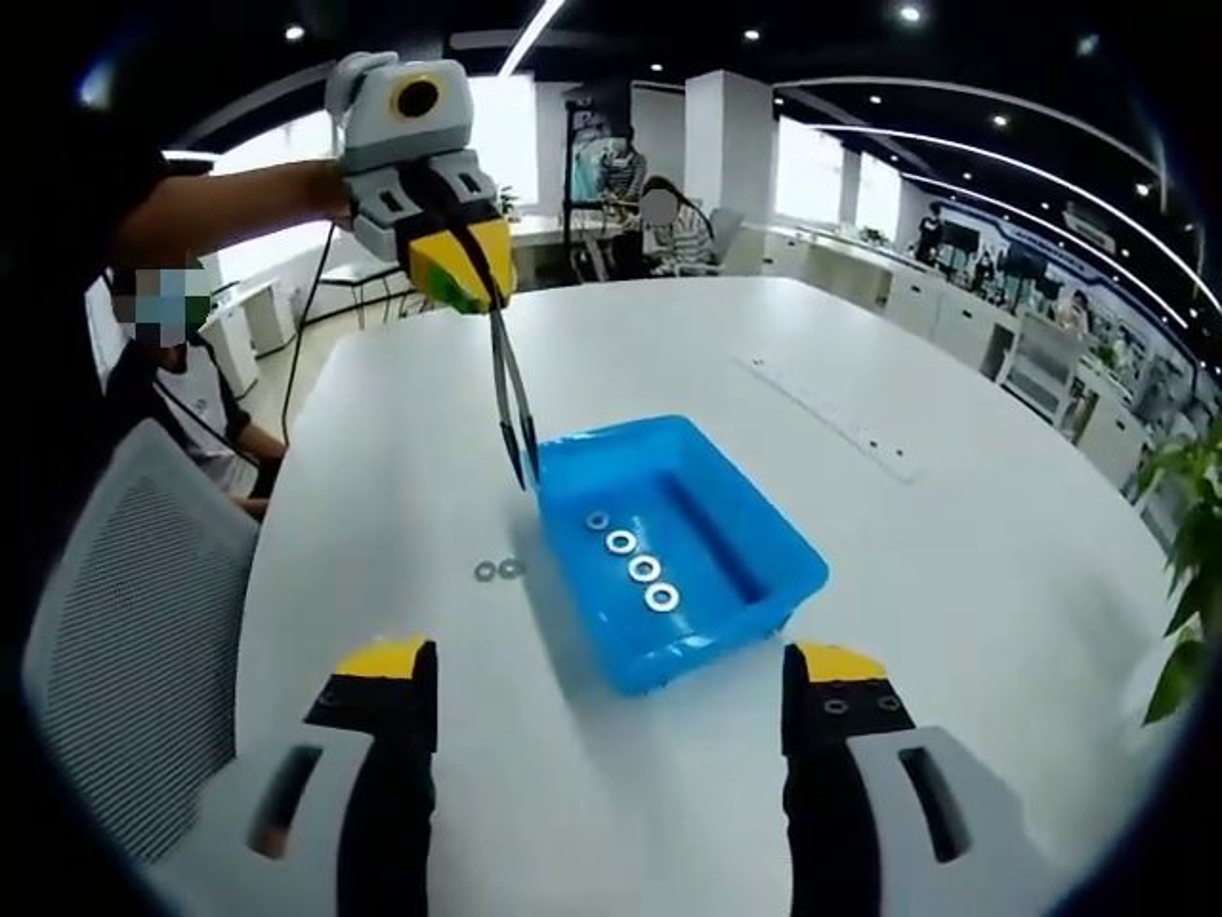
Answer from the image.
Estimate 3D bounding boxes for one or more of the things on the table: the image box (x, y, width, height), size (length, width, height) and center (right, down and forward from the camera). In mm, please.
1. blue plastic tray: [537, 416, 292, 277]; [174, 124, 52]; [30, 48, 236] mm

